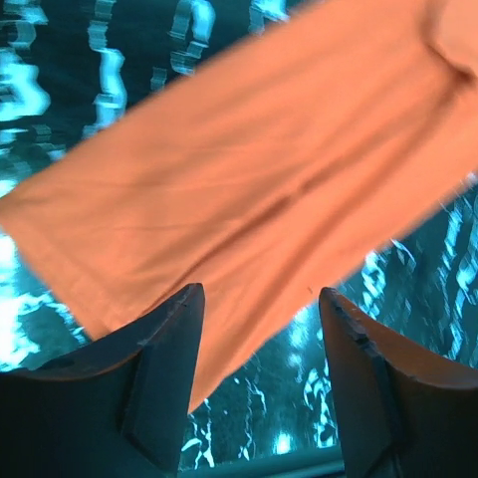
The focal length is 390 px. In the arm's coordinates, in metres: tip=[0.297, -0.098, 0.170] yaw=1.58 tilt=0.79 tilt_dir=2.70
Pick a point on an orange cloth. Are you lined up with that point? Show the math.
Orange cloth: pixel (252, 181)
Going straight down, the gripper lands at: (178, 234)
Gap right in the image ≈ 0.058 m
Gap up in the image ≈ 0.038 m
Image right, in the arm's axes = (cos(yaw), sin(yaw)) = (cos(1.58), sin(1.58)) = (-0.009, 1.000)
Image up, in the arm's axes = (-sin(yaw), cos(yaw)) = (-1.000, -0.009)
Move = gap right × image right + gap up × image up = 0.058 × (-0.009, 1.000) + 0.038 × (-1.000, -0.009) = (-0.039, 0.058) m
New position = tip + move = (0.297, -0.098) + (-0.039, 0.058) = (0.258, -0.040) m
Distance to move = √((-0.039)² + 0.058²) = 0.070 m
Lined up (within 0.02 m)? 0.070 ≥ 0.02, so no
